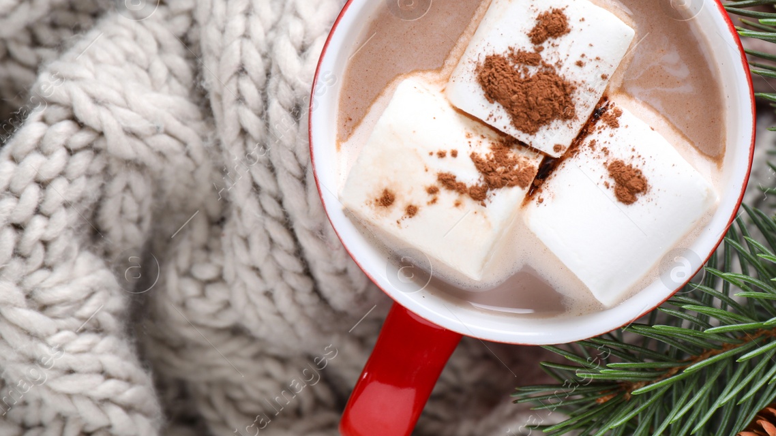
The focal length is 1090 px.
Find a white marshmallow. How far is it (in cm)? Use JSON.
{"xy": [421, 170], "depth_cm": 21.2}
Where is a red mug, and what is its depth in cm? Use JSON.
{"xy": [409, 285], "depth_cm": 22.2}
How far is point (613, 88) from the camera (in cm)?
22.0
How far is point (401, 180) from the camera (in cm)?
21.2
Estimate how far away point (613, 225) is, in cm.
21.3
